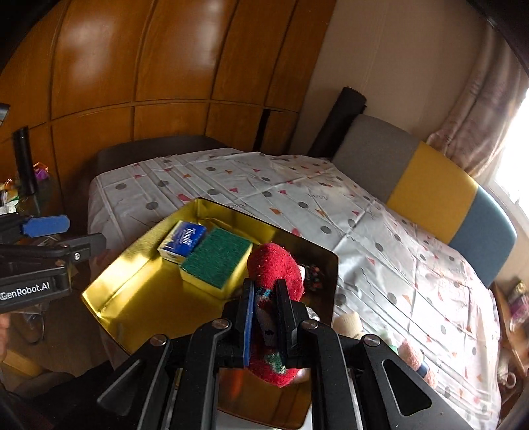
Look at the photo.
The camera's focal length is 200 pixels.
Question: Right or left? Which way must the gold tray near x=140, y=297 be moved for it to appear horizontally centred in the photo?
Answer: Right.

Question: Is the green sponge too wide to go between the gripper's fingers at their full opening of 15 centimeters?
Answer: Nope.

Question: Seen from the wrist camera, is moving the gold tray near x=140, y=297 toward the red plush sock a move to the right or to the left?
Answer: Right.

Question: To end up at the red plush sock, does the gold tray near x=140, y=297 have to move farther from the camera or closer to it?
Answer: Closer.

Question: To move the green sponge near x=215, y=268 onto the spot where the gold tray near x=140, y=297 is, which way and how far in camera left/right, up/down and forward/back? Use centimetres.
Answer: Left 10.5 centimeters, then down 4.2 centimeters, then back 3.5 centimeters.

